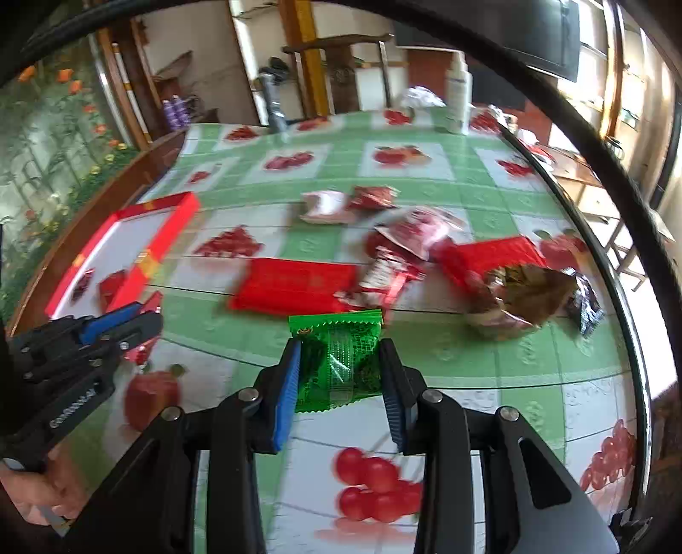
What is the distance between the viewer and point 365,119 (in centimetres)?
50.0

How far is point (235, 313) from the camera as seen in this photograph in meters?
0.22

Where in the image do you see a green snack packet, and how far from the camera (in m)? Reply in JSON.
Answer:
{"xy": [339, 362], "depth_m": 0.109}

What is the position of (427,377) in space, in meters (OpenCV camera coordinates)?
(0.060, 0.064, 0.159)

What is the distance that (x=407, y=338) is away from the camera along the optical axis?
7.09 inches

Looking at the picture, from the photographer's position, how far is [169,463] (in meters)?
0.04

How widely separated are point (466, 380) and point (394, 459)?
7.0cm

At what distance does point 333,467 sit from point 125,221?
548 millimetres

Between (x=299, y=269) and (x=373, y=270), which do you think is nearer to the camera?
(x=373, y=270)

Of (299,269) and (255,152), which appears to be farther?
(255,152)

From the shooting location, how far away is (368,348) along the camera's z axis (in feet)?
0.37

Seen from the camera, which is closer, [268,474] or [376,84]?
[268,474]

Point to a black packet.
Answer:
(586, 303)

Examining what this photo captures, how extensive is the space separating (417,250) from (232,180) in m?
0.34

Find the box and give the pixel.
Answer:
(141, 256)

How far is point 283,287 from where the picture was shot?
207 mm

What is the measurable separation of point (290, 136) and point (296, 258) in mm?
389

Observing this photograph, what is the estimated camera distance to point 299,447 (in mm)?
141

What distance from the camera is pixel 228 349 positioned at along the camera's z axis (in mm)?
194

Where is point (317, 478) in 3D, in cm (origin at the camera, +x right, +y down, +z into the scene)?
(-1.2, 12.0, 12.7)

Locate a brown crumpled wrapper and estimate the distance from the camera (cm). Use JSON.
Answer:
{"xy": [524, 290], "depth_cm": 14.1}
